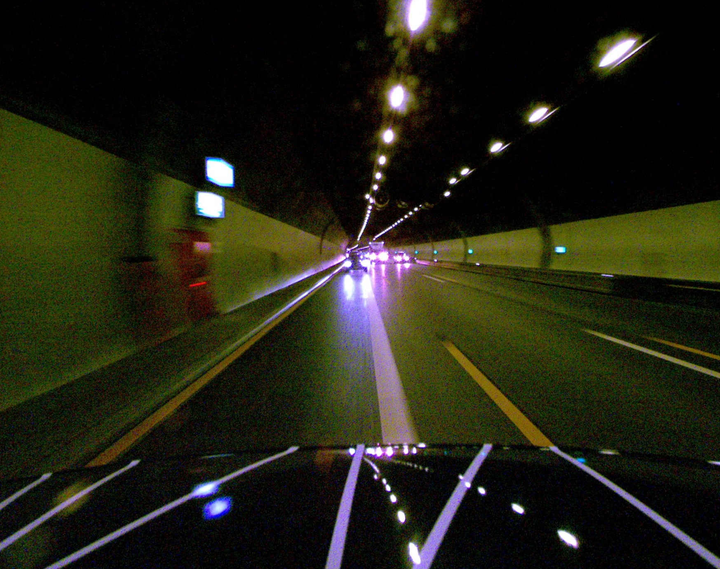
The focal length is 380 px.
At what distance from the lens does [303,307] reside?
469 inches

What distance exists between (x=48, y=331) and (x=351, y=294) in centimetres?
1099

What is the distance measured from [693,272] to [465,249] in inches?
1249

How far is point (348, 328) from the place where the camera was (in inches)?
335

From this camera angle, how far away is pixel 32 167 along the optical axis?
4.17 meters

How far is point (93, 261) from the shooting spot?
17.5 feet

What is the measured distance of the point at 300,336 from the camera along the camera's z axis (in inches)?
309

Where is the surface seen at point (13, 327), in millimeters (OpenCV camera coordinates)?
(-3696, 447, 4057)

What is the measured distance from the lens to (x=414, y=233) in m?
74.2

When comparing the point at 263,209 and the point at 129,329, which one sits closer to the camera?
the point at 129,329

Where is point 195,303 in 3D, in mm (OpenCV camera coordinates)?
(-3738, 421, 8611)

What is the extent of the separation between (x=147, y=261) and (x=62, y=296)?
5.47 feet

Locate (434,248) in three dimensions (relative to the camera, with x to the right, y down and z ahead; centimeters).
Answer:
(1279, -631, 6484)

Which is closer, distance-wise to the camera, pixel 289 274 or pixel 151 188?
pixel 151 188

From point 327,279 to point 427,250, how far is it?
2004 inches

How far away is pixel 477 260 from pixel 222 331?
36799 mm

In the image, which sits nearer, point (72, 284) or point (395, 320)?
point (72, 284)

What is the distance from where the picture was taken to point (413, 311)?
1138 cm

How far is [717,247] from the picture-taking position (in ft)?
44.6

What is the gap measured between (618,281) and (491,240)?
1803cm

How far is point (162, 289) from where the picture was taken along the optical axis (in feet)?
23.0

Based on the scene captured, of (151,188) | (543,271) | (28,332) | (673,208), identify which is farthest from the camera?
(543,271)

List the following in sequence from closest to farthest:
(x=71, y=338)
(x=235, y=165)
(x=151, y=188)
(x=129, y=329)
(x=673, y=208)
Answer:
1. (x=71, y=338)
2. (x=129, y=329)
3. (x=151, y=188)
4. (x=235, y=165)
5. (x=673, y=208)
